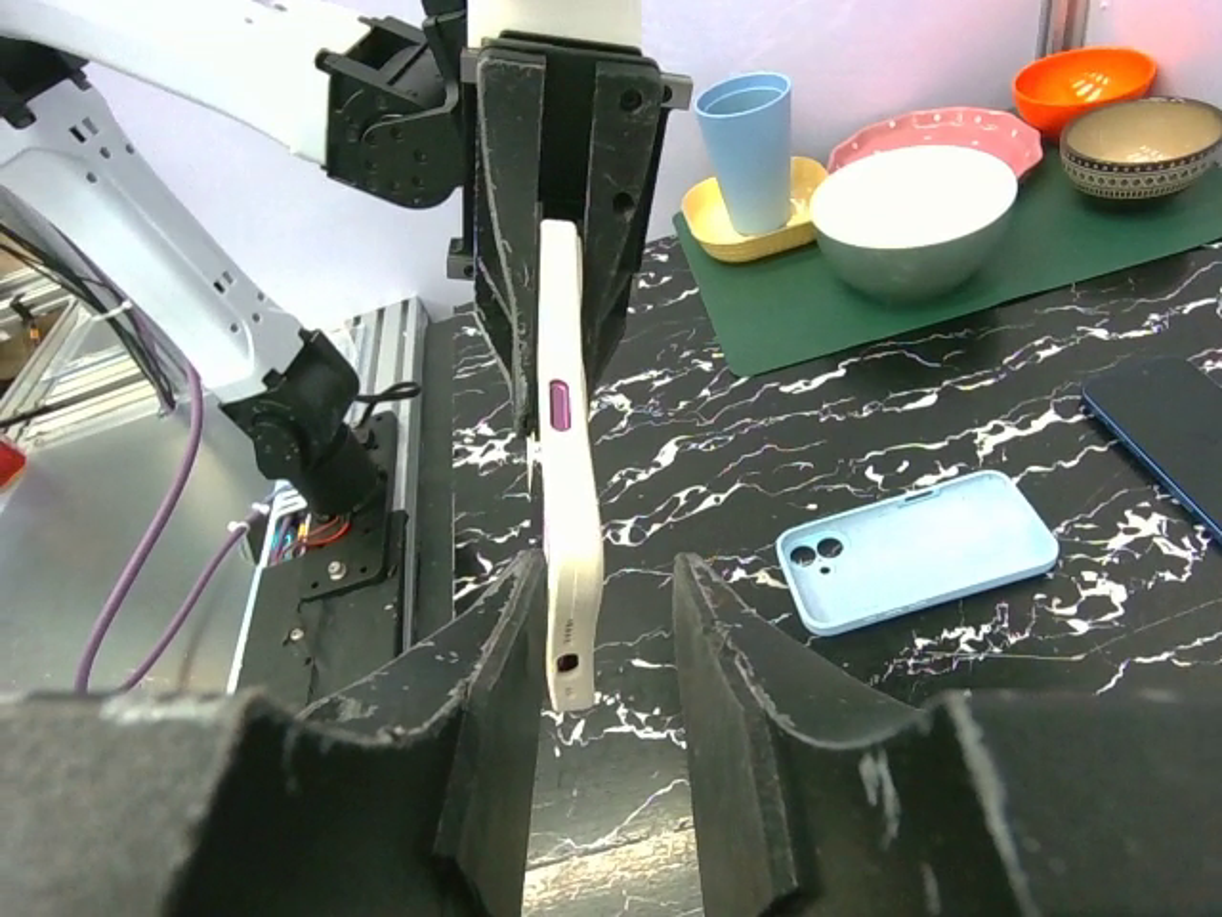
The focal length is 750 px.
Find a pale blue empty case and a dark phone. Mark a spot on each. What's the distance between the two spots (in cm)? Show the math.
Pale blue empty case: at (919, 551), depth ≈ 45.4 cm
Dark phone: at (1165, 430), depth ≈ 45.9 cm
Offset across the image ≈ 17.3 cm
Depth offset = 45.9 - 45.4 = 0.5 cm
Straight-line distance = √(offset across the image² + depth offset²) = √(17.3² + 0.5²) = 17.3 cm
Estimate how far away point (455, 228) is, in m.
0.809
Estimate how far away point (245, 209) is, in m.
0.762
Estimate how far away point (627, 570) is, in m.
0.507
